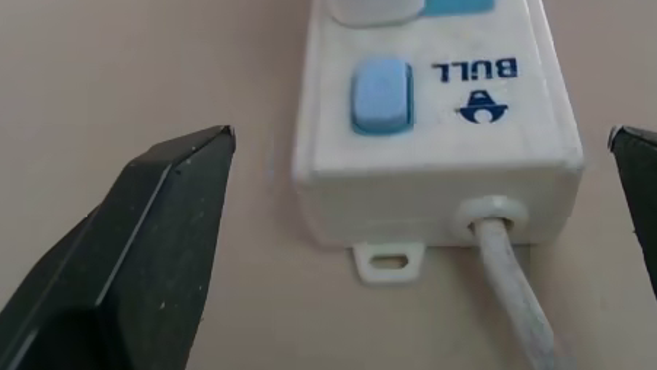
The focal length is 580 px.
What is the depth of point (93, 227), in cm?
6.6
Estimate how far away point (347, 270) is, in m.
0.13
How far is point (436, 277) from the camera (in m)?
0.13
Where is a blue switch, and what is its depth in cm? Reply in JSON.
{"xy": [382, 86], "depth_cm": 11.6}
